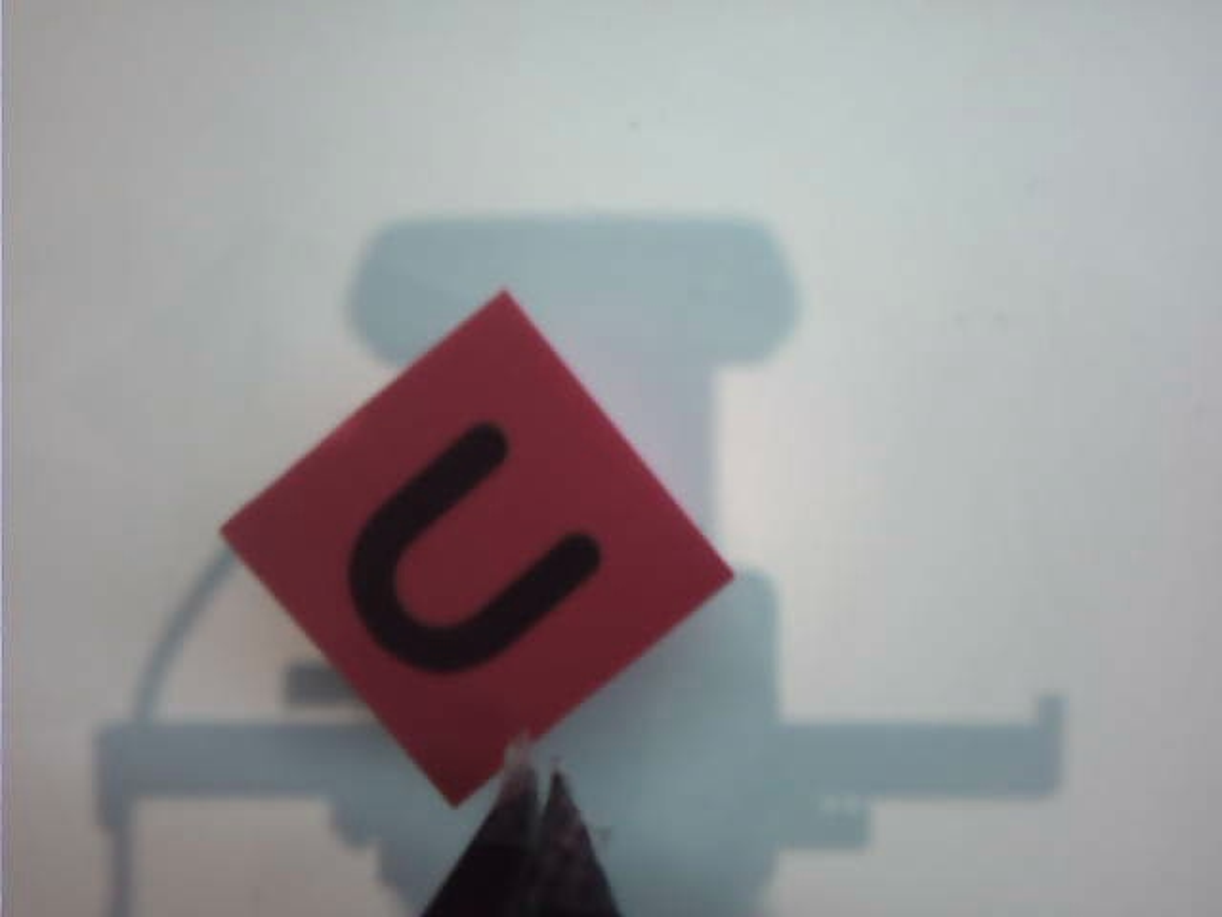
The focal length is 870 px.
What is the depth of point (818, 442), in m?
0.172
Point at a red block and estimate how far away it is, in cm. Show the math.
Pixel: (478, 549)
Opposite edges: (335, 666), (619, 433)
Size in the image = √((619 − 335)² + (666 − 433)²) = 367 px
True size ≈ 5.0 cm
Distance = focal length × true size ÷ size in the image = 870 × 5.0 ÷ 367 = 11.9 cm
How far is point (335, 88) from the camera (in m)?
0.172
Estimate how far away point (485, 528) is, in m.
0.119
